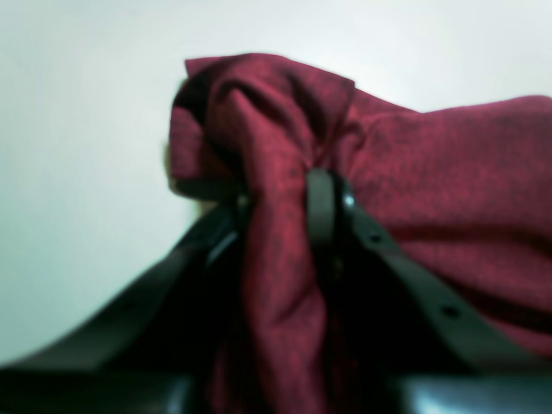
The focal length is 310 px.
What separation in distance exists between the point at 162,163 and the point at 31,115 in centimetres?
5.7

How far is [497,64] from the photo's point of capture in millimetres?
154

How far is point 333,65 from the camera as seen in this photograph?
147mm

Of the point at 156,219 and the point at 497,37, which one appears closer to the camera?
the point at 156,219

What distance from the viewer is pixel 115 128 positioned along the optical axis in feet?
0.422

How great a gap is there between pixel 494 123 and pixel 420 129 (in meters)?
0.033

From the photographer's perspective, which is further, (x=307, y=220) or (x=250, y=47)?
(x=250, y=47)

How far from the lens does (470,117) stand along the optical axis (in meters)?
0.128

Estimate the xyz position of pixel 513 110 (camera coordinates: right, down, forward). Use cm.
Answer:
(10.1, -4.1, 12.8)

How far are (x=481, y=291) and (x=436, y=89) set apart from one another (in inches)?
3.70

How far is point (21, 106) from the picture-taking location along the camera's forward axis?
0.130 m

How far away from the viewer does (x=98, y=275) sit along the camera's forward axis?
0.109 metres

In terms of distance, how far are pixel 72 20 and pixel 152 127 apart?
0.069 metres

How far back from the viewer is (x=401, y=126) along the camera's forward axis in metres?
0.126

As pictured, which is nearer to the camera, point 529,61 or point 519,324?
point 519,324

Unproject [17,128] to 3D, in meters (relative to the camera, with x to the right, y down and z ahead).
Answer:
(-0.102, -0.031, 0.126)

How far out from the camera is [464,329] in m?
0.057
